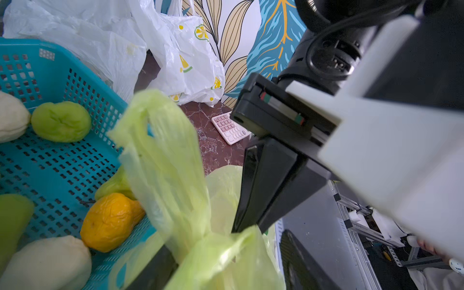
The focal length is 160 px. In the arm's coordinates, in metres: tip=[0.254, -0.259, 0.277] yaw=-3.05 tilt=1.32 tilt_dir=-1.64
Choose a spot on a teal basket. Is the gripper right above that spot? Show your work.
Teal basket: at (57, 173)
Where the gripper would land: below the image
Offset right in the image ≈ -0.183 m
Offset up in the image ≈ 0.129 m
Image right, in the arm's axes = (cos(yaw), sin(yaw)) = (cos(-3.05), sin(-3.05)) = (-0.996, -0.091)
Image up, in the arm's axes = (-sin(yaw), cos(yaw)) = (0.091, -0.996)
Move = offset right · image right + offset up · image up = -0.183 · (-0.996, -0.091) + 0.129 · (0.091, -0.996) = (0.194, -0.112) m
New position = tip + move = (0.254, -0.259) + (0.194, -0.112) = (0.448, -0.371) m
Length of the move = √(0.194² + (-0.112)²) = 0.224 m
Lined up (within 0.02 m)? 0.224 ≥ 0.02, so no
